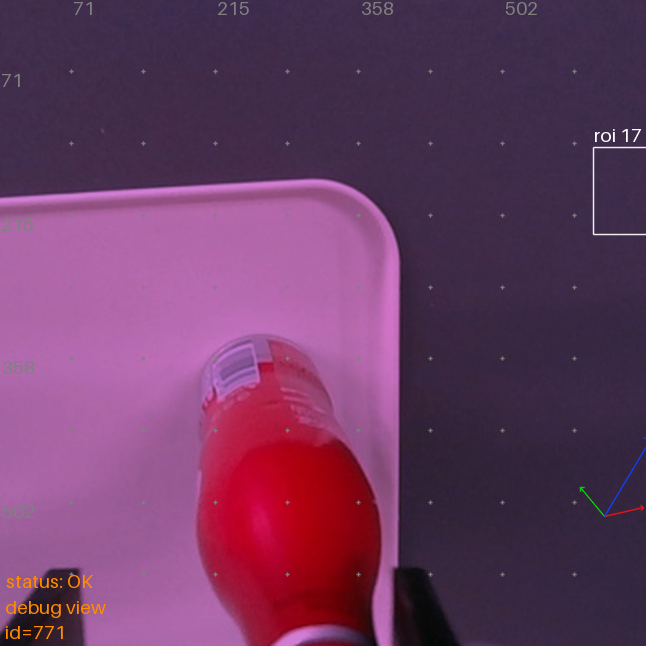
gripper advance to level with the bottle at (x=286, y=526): 0.3 inches.
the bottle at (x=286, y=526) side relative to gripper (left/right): Right.
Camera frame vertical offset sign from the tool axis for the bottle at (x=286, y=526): Up.
